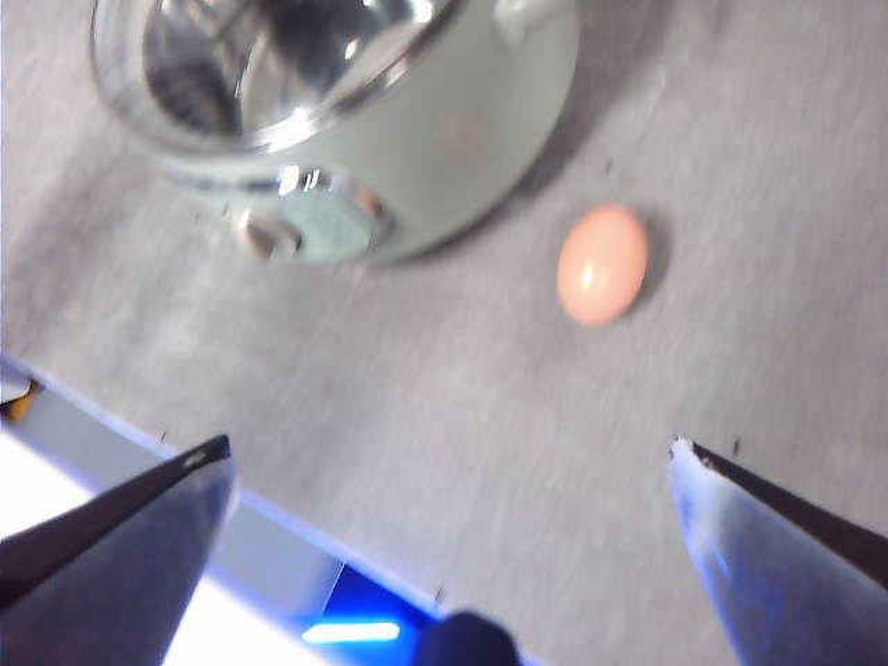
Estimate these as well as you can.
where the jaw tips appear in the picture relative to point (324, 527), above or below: Above
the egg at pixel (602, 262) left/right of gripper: Right
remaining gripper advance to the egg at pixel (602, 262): 18.3cm
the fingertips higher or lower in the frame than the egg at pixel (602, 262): Lower
